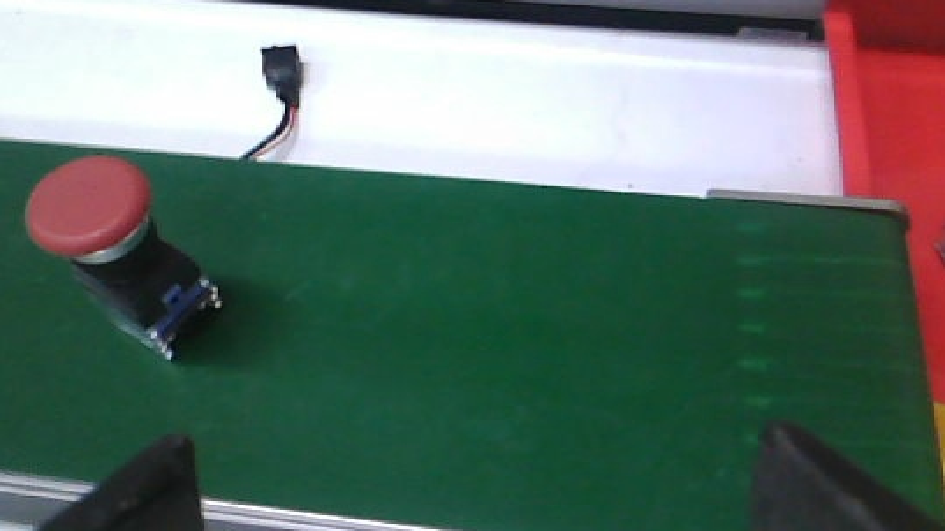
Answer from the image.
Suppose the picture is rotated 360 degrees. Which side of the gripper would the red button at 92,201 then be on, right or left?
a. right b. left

b. left

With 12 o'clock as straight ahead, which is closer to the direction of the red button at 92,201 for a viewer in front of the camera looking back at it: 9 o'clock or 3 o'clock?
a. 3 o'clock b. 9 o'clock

a. 3 o'clock

